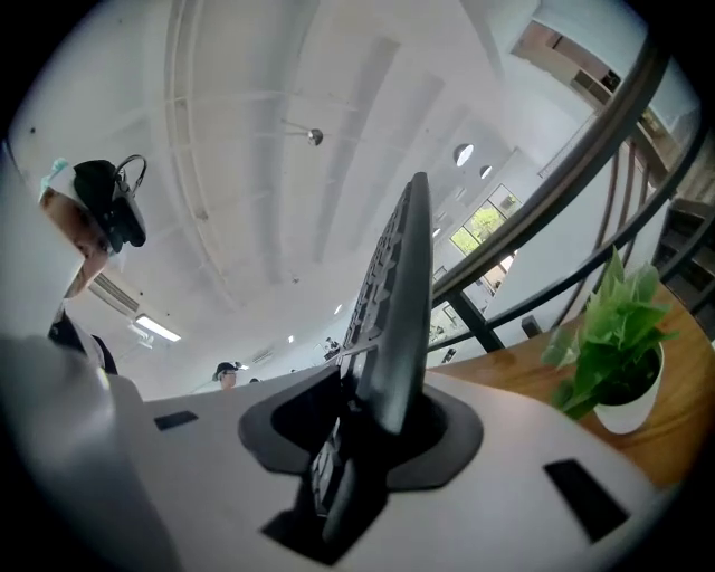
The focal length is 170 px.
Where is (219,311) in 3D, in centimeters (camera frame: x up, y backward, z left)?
(-65.9, -322.9, 335.6)

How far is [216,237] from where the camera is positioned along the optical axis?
2.139 metres

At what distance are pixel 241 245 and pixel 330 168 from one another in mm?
2160

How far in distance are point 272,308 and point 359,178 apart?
13.074ft

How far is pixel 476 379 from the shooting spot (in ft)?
1.284

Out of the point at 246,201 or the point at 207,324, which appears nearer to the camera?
the point at 246,201

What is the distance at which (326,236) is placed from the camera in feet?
13.769

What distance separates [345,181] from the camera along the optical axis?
10.621 feet

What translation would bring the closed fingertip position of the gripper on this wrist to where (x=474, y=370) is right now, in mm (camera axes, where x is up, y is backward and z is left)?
(-221, -329, -358)

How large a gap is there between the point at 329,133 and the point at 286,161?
836 mm

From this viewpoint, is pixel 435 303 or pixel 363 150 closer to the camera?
pixel 435 303

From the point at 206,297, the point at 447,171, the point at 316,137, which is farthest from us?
the point at 447,171

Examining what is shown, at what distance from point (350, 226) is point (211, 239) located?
3.264m

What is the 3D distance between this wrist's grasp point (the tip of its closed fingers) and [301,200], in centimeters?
343.7

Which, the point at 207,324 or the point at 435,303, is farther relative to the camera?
the point at 207,324

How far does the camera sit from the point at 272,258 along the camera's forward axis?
3447mm

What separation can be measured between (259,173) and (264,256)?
68.02 inches

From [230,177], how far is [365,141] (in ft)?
8.033

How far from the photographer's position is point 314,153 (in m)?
2.320

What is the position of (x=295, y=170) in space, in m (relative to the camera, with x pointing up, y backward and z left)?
(1.845, -2.342, 1.093)

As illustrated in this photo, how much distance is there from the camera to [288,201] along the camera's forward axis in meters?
2.737

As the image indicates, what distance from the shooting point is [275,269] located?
3.753 m

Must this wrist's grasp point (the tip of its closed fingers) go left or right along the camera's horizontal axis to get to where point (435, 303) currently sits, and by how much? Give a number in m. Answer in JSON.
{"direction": "right", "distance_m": 0.292}

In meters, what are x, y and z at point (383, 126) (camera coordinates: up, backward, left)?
(3.034, -2.549, -0.413)

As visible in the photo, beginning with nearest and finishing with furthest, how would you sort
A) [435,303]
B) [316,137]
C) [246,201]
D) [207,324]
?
1. [435,303]
2. [316,137]
3. [246,201]
4. [207,324]

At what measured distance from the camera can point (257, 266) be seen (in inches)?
129.49

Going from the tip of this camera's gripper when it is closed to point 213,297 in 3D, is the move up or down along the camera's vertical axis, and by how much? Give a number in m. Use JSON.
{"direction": "down", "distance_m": 0.255}
